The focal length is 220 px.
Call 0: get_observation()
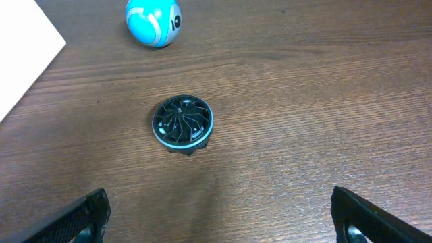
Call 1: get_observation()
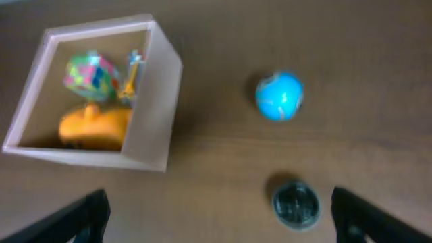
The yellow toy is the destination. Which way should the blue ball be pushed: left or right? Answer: Left
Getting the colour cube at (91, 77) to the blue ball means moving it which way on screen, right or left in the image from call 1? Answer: Right
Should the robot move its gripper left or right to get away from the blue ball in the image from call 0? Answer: Right
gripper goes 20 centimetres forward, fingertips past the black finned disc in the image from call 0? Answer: Yep
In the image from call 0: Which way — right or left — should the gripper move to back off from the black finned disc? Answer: Right
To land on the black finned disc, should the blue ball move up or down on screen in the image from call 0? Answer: Down
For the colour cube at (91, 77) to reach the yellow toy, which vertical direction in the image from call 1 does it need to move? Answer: Down
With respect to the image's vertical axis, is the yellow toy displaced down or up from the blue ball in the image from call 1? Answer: Down
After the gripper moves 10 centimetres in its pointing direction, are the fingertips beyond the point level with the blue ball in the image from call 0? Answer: Nope
